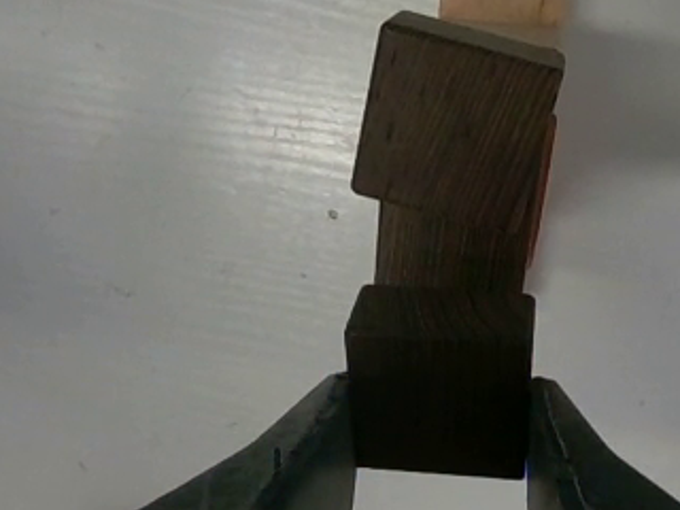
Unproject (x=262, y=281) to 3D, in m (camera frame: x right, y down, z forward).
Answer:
(-0.023, 0.008, 0.263)

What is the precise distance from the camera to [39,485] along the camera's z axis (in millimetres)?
323

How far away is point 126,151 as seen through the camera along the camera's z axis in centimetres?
25.7

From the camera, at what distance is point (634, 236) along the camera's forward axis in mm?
226

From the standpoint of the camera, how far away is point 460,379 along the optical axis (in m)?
0.133

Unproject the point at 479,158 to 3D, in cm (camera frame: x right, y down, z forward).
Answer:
(2.3, -1.6, 13.8)

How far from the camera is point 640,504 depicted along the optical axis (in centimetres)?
8.4

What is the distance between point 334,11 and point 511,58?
10.3 centimetres

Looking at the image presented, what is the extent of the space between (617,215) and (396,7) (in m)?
0.082

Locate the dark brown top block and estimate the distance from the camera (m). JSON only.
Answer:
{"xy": [438, 381], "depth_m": 0.134}

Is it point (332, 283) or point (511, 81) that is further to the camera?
point (332, 283)

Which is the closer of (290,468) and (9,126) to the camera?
(290,468)

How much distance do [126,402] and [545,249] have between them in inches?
6.02

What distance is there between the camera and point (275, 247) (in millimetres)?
257

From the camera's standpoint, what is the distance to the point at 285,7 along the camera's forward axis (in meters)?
0.227

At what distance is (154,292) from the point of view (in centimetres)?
27.4

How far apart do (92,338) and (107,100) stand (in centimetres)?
8.2

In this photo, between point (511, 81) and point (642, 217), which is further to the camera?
point (642, 217)
